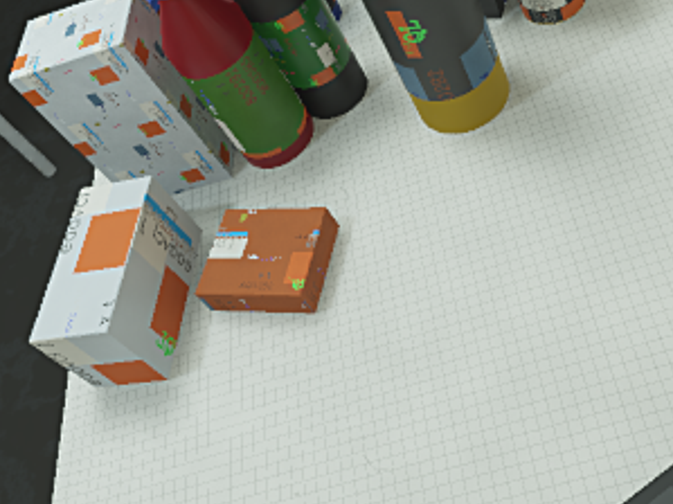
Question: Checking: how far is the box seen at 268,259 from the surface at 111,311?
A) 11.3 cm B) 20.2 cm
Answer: A)

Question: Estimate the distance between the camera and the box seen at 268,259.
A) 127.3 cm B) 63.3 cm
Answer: B)

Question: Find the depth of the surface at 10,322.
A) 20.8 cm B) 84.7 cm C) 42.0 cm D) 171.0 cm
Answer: D)

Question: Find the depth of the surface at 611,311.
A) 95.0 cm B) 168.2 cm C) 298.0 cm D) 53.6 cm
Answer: D)

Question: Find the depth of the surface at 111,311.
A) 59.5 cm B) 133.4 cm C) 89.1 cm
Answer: A)

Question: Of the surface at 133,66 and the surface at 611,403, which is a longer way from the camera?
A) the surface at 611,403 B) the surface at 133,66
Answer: B)

